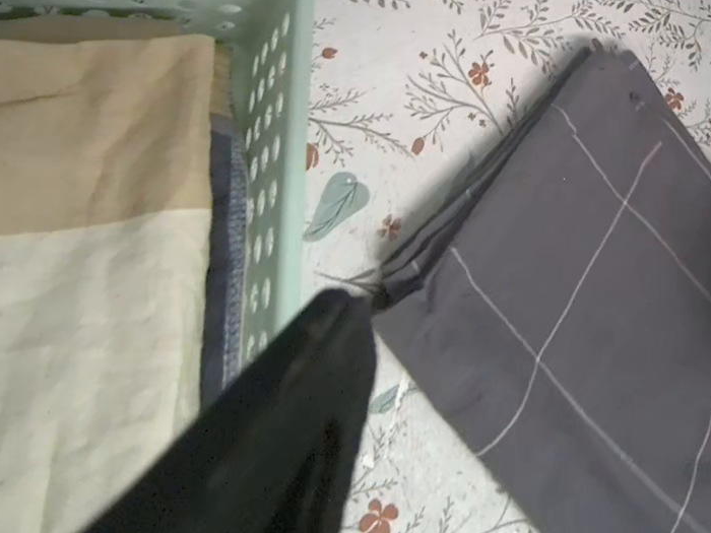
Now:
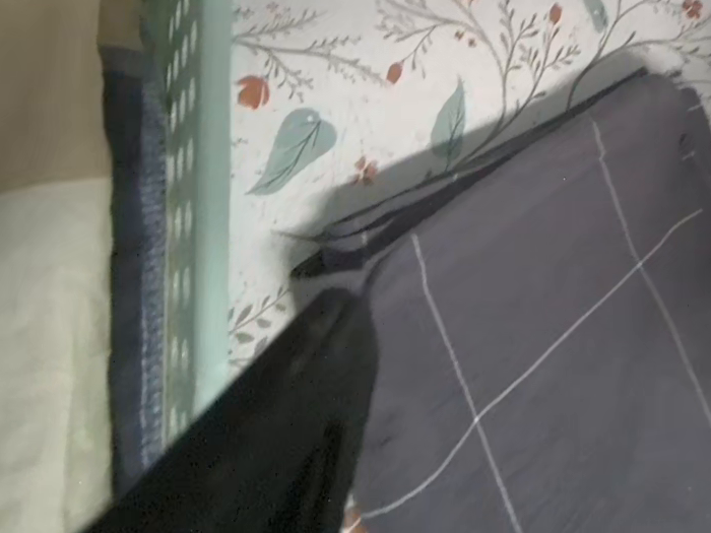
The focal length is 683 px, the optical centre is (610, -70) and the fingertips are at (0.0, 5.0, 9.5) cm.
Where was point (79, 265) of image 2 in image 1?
[190, 272]
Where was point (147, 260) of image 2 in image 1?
[230, 278]
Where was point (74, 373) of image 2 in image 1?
[182, 353]
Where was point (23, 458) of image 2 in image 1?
[144, 414]
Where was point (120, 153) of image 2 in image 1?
[217, 194]
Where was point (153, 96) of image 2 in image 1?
[238, 152]
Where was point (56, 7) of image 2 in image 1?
[183, 80]
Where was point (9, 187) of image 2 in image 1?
[145, 211]
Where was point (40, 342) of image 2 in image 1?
[161, 328]
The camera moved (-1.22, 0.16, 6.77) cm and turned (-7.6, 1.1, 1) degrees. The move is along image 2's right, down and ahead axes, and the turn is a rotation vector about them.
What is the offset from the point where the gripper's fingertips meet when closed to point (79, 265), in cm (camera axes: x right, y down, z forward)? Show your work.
Match in image 1: (190, 272)
Lens distortion: small
Corrected for the turn = (190, 272) rotated by (7.6, -1.1, -1) degrees = (201, 175)
Shift in x = 201 - 79 = 122 px
Pixels from centre = 201 - 610 = -409 px
Depth = (focal length * move right - pixels from centre * move ahead) / shift = (683 * (-1.22) - (-409) * 6.77) / 122 = (-833.26 - (-2768.93)) / 122 = 1935.67 / 122 = 15.9 cm
Right of the camera ≈ -12.4 cm
Down from the camera ≈ 7.3 cm
From the fingertips = (right, down, depth) - fingertips = (-12.4, 7.3, 15.9) - (0.0, 5.0, 9.5) = (-12.4, 2.3, 6.4) cm
Between the fingers? no
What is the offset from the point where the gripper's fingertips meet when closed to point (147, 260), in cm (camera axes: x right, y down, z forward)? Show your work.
Match in image 1: (230, 278)
Lens distortion: small
Corrected for the turn = (230, 278) rotated by (7.6, -1.1, -1) degrees = (240, 180)
Shift in x = 240 - 147 = 93 px
Pixels from centre = 240 - 610 = -370 px
Depth = (focal length * move right - pixels from centre * move ahead) / shift = (683 * (-1.22) - (-370) * 6.77) / 93 = (-833.26 - (-2504.9)) / 93 = 1671.64 / 93 = 18.0 cm
Right of the camera ≈ -12.2 cm
Down from the camera ≈ 8.2 cm
From the fingertips = (right, down, depth) - fingertips = (-12.2, 8.2, 18.0) - (0.0, 5.0, 9.5) = (-12.2, 3.2, 8.5) cm
Between the fingers? no
